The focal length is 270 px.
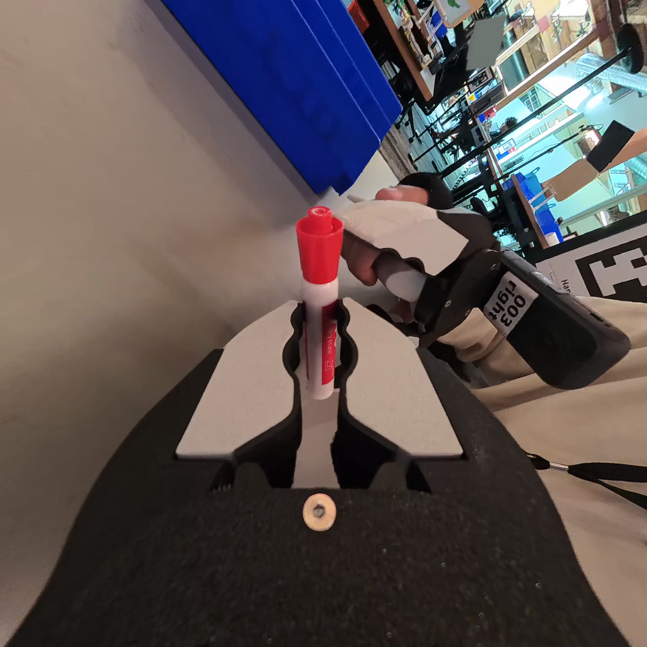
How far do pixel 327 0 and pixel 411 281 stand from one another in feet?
1.461

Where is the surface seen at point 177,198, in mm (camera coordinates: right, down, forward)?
(-114, -98, 212)

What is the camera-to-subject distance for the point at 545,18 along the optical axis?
4.430m

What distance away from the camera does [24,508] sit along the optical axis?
0.374 feet

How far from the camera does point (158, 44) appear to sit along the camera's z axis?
0.815 feet

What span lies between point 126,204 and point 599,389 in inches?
19.69

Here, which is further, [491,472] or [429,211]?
[429,211]

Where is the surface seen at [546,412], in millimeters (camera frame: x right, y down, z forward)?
(279, 111, 340)

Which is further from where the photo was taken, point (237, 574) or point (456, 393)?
point (456, 393)

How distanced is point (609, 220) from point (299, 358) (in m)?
6.095

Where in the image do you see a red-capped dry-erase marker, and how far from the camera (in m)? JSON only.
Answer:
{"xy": [319, 301], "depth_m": 0.122}

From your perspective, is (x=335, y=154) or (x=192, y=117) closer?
(x=192, y=117)

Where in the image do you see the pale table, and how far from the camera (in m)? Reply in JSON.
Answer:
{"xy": [105, 210], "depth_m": 0.173}

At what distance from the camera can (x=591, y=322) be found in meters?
0.147

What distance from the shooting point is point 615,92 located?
433.7 cm

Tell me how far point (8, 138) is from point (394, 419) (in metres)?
0.244

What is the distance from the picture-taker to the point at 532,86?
4652 mm

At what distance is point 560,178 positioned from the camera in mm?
2000

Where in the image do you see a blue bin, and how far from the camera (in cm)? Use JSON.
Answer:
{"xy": [290, 80], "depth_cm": 27.4}

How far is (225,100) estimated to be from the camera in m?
0.291
